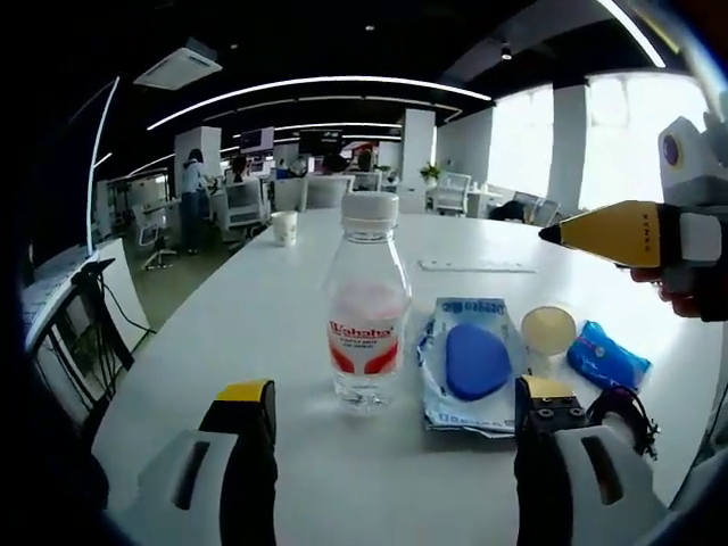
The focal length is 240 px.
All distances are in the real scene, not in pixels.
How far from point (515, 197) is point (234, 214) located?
322.8 centimetres

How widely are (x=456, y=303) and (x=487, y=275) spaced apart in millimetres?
193

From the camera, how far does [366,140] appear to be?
4.866 m

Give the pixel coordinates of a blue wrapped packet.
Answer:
(605,356)

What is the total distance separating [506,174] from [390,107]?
2.960 m

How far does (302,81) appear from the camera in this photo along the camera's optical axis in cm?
268.6

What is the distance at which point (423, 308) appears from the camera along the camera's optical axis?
1.158ft

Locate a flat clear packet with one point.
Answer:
(469,364)

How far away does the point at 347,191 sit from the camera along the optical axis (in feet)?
6.093

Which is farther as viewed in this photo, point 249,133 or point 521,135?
point 521,135

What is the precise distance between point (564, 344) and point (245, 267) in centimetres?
57.8

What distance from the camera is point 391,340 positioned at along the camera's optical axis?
146 mm

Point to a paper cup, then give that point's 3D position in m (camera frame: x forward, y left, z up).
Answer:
(283,226), at (0.551, 0.256, 0.134)

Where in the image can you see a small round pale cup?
(548, 330)

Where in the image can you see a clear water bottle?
[365,300]

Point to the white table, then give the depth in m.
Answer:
[250,330], 0.278 m

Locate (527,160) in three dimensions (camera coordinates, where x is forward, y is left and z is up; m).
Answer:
(2.800, -2.072, 1.771)

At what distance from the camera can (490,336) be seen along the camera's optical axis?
10.78 inches

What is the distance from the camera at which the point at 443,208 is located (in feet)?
10.146

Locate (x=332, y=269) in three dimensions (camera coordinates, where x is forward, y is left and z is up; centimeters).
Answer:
(13.8, 3.1, 0.7)

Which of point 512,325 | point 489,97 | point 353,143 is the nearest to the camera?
point 512,325

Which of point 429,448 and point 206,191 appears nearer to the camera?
point 429,448

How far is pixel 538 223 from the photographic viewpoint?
1.908 meters
